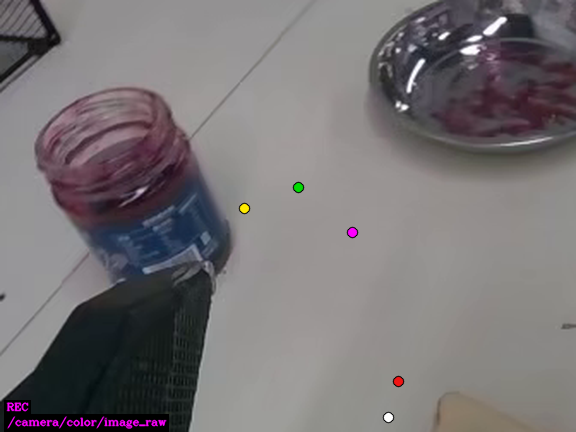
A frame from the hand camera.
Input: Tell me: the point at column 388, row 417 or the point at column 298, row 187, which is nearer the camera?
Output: The point at column 388, row 417.
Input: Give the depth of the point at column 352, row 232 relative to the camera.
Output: About 314 mm.
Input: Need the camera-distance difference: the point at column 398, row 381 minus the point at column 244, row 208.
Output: About -92 mm.
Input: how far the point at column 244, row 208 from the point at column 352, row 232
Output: About 61 mm.
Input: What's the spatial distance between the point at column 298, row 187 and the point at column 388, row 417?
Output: About 137 mm.
